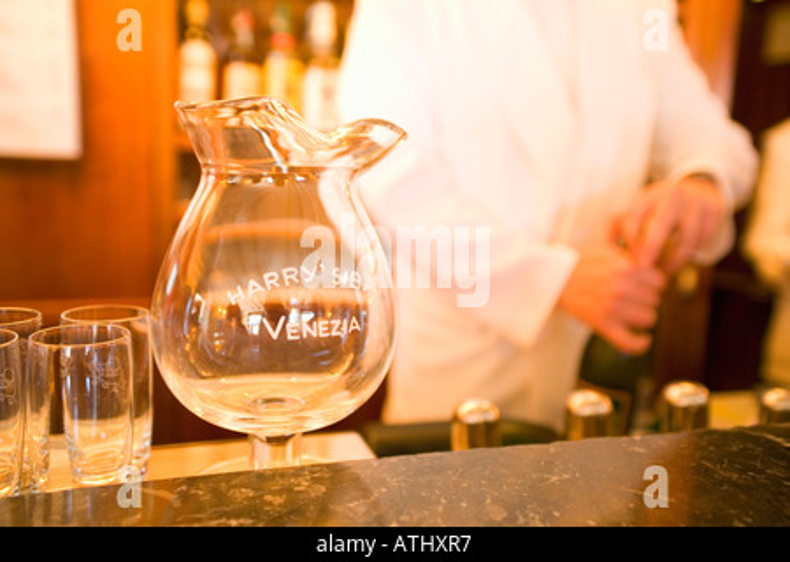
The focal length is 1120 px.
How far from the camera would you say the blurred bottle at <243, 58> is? 79.7 inches, roughly.
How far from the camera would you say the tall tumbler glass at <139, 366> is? 29.8 inches, roughly.
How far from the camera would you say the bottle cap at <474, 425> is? 32.7 inches, roughly.
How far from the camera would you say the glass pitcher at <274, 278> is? 27.8 inches, roughly.
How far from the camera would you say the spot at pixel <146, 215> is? 83.5 inches, roughly.
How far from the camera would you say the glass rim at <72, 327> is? 29.0 inches, roughly.
